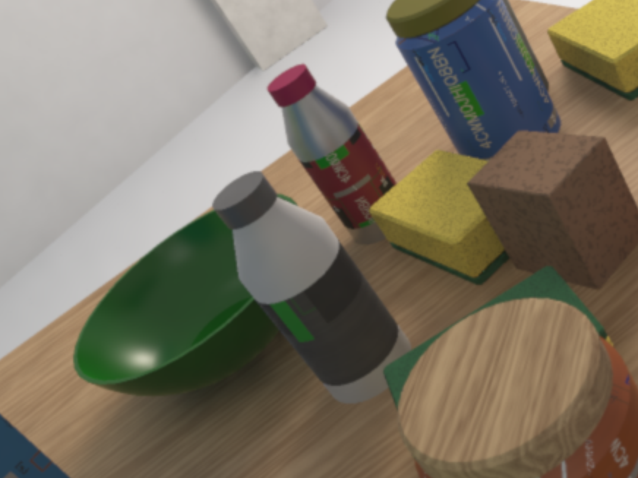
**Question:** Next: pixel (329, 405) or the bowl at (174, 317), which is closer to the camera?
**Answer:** pixel (329, 405)

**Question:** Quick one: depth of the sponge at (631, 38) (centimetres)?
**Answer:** about 55.6 centimetres

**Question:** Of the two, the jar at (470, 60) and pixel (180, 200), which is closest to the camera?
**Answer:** the jar at (470, 60)

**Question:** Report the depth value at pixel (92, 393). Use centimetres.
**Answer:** about 66.3 centimetres

